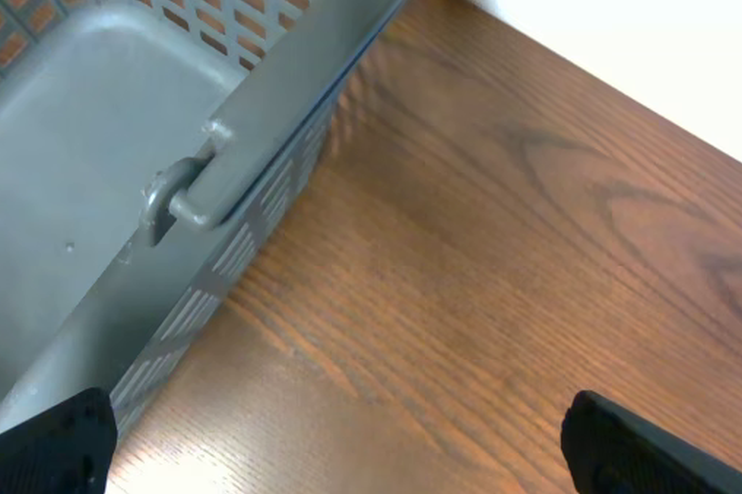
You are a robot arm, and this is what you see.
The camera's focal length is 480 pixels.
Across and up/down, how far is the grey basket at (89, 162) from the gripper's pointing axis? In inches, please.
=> 7.7 to the left; 1.2 down
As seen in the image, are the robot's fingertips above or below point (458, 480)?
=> above
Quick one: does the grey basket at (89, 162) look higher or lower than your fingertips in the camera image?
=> higher
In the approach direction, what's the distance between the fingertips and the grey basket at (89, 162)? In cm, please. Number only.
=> 29.7
